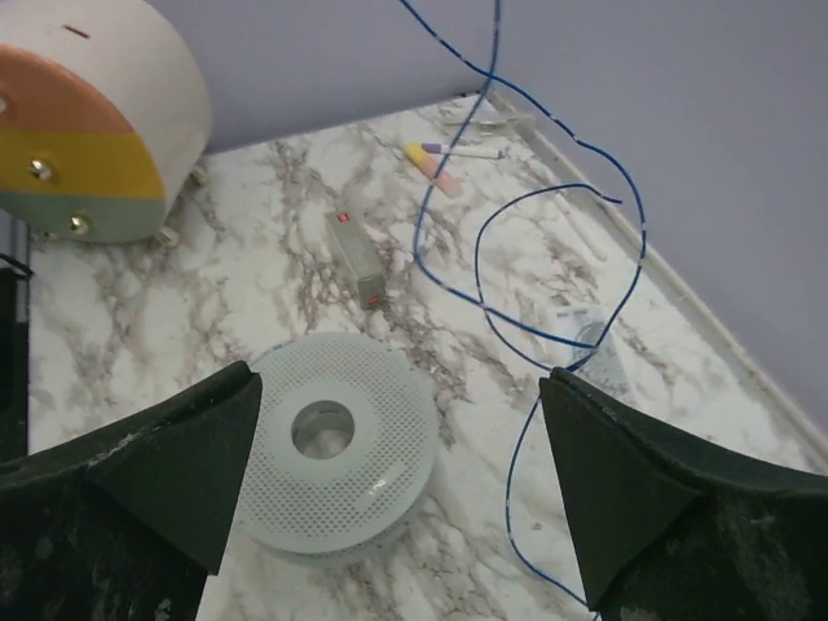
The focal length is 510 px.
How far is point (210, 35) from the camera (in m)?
0.682
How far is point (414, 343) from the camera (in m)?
0.569
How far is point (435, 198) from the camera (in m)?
0.712
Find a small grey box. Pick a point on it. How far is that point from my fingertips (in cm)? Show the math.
Where the fingertips would meet: at (398, 380), depth ≈ 14.9 cm
Small grey box: at (355, 251), depth ≈ 57.5 cm
Ahead = object depth - fingertip depth = 57.5 - 14.9 = 42.6 cm
Right of the fingertips ≈ -6.5 cm
Down from the fingertips ≈ -9.0 cm
Total distance = √(ahead² + right² + down²) = √(42.6² + (-6.5)² + (-9.0)²) = 44.0 cm
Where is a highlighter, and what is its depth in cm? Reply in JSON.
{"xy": [427, 164], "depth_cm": 73.8}
